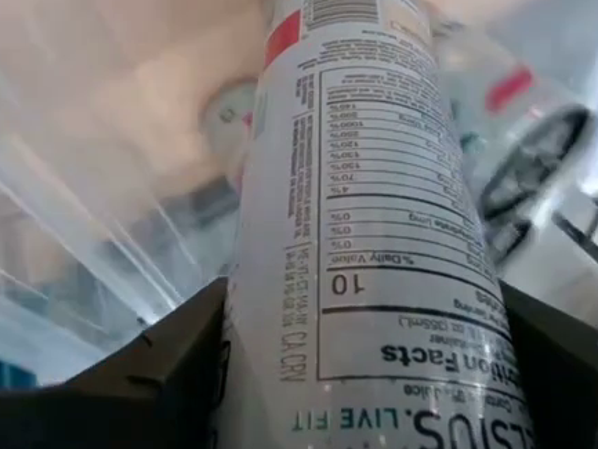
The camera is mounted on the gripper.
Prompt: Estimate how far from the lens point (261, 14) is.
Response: 24.0 cm

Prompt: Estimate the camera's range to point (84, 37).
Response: 20.7 cm

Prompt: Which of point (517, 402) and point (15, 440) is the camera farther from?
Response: Point (517, 402)

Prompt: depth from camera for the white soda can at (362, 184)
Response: 8.3 cm

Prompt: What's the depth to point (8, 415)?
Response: 3.6 cm

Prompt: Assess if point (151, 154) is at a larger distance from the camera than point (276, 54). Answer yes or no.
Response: Yes

